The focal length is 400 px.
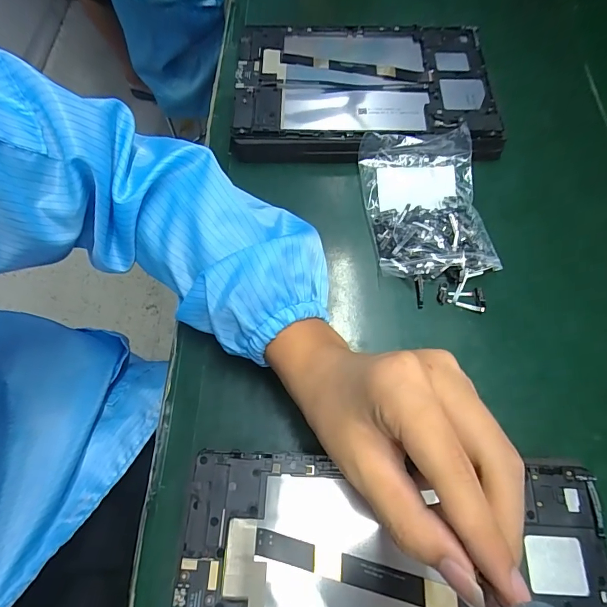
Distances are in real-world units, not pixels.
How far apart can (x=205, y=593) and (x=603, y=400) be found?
29.1 centimetres

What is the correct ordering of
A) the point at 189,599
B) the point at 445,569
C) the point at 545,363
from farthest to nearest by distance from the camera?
the point at 545,363 > the point at 189,599 > the point at 445,569

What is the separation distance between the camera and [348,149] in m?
0.359

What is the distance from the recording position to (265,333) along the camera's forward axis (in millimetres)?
235

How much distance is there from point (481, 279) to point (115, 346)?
0.389 m

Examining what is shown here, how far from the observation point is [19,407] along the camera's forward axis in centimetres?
37.2

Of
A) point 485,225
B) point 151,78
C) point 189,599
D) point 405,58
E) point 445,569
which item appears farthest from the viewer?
point 151,78

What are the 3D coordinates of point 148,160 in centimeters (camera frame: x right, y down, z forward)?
(-11.5, -10.6, 29.5)

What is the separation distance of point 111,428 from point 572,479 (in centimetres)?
37.9

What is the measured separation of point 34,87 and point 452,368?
286 mm

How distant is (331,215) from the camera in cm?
42.9

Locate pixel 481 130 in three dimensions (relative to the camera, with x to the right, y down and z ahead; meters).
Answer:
(0.158, -0.154, 0.353)

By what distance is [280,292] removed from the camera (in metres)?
0.236

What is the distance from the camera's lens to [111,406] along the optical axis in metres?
0.413

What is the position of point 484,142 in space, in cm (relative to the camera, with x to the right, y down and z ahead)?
(16.4, -14.6, 35.9)

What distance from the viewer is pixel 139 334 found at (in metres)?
1.069

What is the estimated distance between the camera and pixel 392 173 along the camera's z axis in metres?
0.360

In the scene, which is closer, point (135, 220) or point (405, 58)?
point (135, 220)

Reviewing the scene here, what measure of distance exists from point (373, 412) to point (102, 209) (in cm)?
21.9

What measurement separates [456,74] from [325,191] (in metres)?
0.166

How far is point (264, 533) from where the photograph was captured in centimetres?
22.9

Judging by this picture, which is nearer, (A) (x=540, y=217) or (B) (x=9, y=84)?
(B) (x=9, y=84)

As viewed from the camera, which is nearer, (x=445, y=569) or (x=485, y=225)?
(x=445, y=569)
